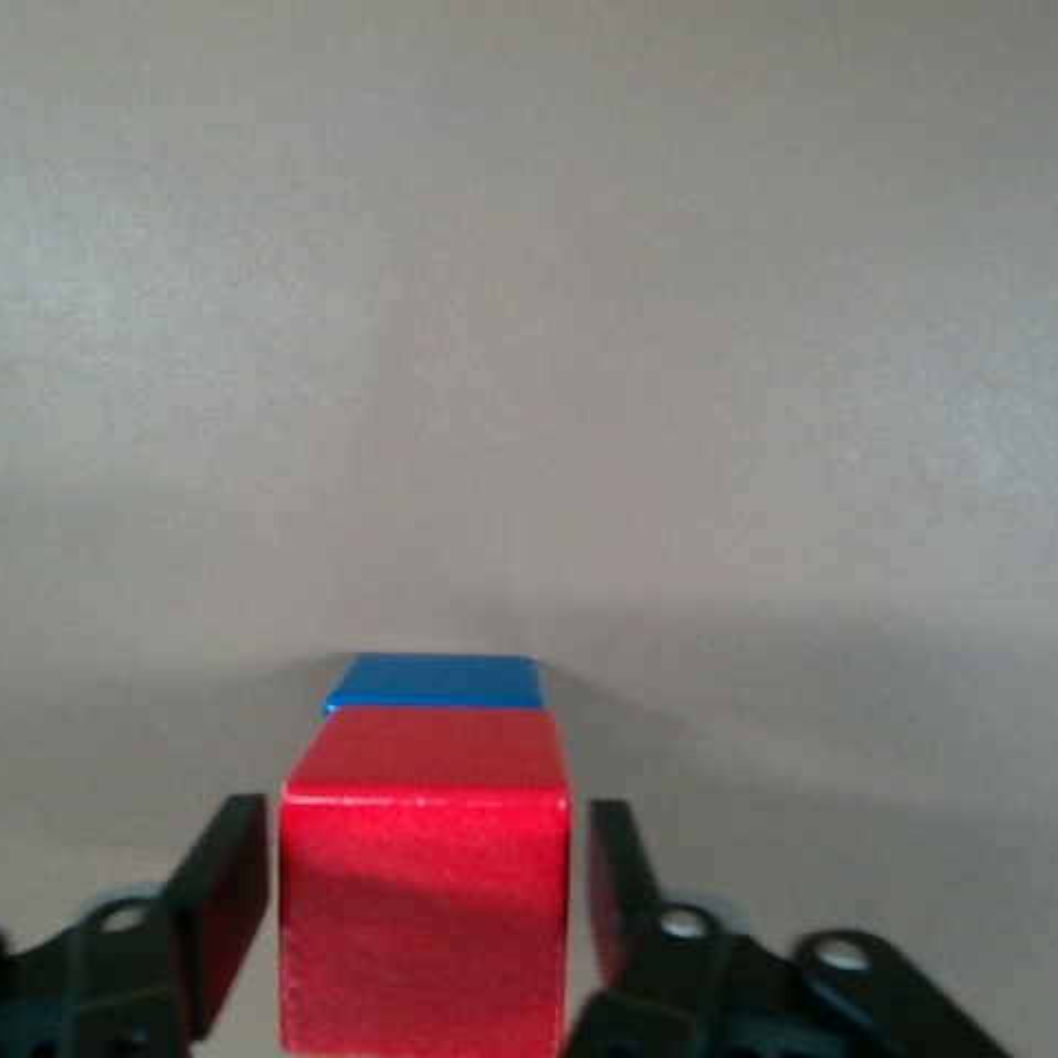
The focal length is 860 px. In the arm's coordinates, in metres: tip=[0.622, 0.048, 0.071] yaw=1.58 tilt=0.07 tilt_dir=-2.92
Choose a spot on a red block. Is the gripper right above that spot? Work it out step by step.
Red block: pixel (424, 907)
Where the gripper would land: (434, 843)
Error right in the image ≈ 0.001 m
Error up in the image ≈ 0.001 m
Image right, in the arm's axes = (cos(yaw), sin(yaw)) = (cos(1.58), sin(1.58)) = (-0.009, 1.000)
Image up, in the arm's axes = (-sin(yaw), cos(yaw)) = (-1.000, -0.009)
Move = error right × image right + error up × image up = 0.001 × (-0.009, 1.000) + 0.001 × (-1.000, -0.009) = (-0.001, 0.001) m
Goal = tip + move = (0.622, 0.048) + (-0.001, 0.001) = (0.621, 0.049) m
Distance to move = √((-0.001)² + 0.001²) = 0.001 m
Lined up (within 0.02 m)? 0.001 < 0.02, so yes
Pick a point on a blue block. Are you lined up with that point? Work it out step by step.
Blue block: pixel (437, 679)
Where the gripper would land: (434, 843)
Error right in the image ≈ -0.002 m
Error up in the image ≈ 0.022 m
Image right, in the arm's axes = (cos(yaw), sin(yaw)) = (cos(1.58), sin(1.58)) = (-0.009, 1.000)
Image up, in the arm's axes = (-sin(yaw), cos(yaw)) = (-1.000, -0.009)
Move = error right × image right + error up × image up = -0.002 × (-0.009, 1.000) + 0.022 × (-1.000, -0.009) = (-0.022, -0.002) m
Goal = tip + move = (0.622, 0.048) + (-0.022, -0.002) = (0.600, 0.046) m
Distance to move = √((-0.022)² + (-0.002)²) = 0.022 m
Lined up (within 0.02 m)? 0.022 ≥ 0.02, so no
